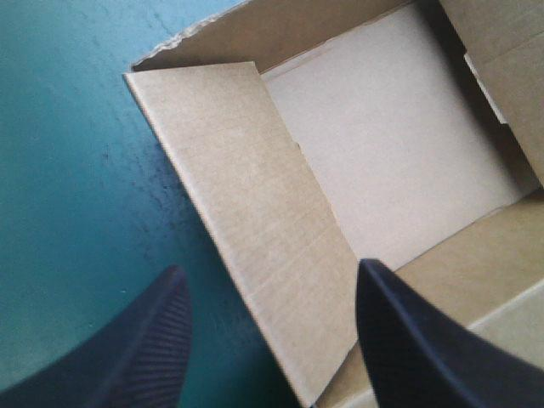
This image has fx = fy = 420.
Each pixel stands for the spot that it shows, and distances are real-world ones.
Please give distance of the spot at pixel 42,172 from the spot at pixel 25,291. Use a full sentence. Taking depth into account, the spot at pixel 42,172 and the spot at pixel 25,291 are 3.0 inches apart.
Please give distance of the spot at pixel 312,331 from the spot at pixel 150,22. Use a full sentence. Taking depth into account, the spot at pixel 312,331 and the spot at pixel 150,22 are 9.3 inches apart.
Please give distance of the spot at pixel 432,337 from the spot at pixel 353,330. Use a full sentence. Taking depth into account, the spot at pixel 432,337 and the spot at pixel 353,330 are 6.8 inches apart.
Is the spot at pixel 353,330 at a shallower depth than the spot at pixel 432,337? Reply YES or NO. NO.
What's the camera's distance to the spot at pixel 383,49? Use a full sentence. From where the picture was taken, the spot at pixel 383,49 is about 12.8 inches away.
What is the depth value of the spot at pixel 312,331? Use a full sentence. The z-distance from the camera to the spot at pixel 312,331 is 8.3 inches.
